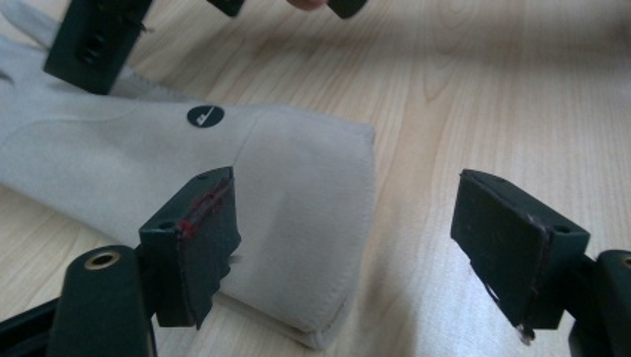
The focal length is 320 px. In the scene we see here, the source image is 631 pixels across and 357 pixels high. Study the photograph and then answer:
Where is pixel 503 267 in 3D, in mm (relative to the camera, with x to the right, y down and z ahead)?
(46, 21, 78)

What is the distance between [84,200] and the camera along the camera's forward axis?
129 mm

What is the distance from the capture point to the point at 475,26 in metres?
0.224

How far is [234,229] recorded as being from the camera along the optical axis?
9.1 cm

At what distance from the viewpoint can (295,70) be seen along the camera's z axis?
200mm

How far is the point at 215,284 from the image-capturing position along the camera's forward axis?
80 millimetres

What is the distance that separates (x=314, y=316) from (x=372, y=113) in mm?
112

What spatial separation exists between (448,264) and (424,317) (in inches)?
0.96

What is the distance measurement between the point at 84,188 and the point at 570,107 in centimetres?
24.5

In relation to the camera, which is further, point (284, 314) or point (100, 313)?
point (284, 314)

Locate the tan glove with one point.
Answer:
[296, 186]

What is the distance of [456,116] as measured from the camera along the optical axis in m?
0.177

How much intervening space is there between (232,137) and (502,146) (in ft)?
0.438

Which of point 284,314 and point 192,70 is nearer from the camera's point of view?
point 284,314

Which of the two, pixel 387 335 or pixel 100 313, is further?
pixel 387 335

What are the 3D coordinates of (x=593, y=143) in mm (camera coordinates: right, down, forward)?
(142, -18, 165)

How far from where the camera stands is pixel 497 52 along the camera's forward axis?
207 mm

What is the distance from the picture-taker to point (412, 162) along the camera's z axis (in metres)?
0.160
